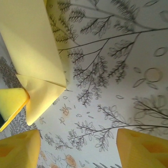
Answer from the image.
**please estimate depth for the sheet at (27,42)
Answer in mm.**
142 mm

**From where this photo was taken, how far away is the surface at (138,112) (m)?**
0.096 m

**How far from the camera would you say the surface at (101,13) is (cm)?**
9.3 cm

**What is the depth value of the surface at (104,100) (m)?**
0.111 m

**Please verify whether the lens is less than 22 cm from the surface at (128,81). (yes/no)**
Yes

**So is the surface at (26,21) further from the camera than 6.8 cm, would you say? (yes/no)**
Yes

